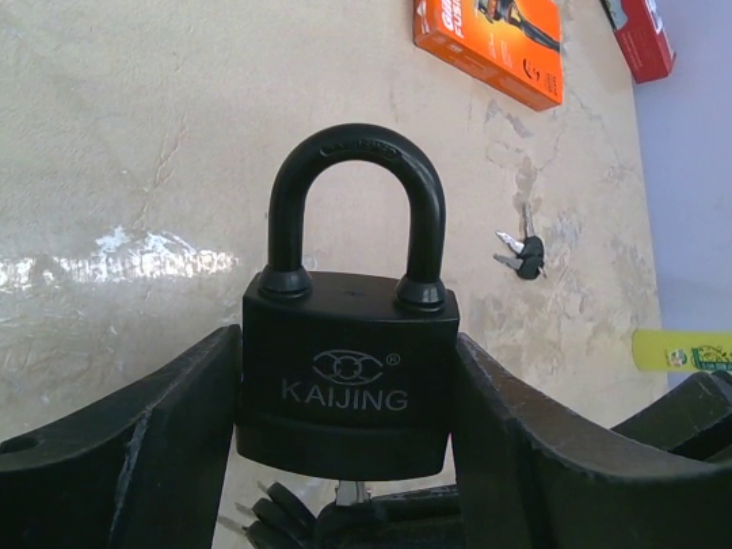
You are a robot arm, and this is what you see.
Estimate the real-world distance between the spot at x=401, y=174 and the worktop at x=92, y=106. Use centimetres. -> 18.2
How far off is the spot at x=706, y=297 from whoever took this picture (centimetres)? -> 65.3
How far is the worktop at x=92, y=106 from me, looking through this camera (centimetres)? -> 23.3
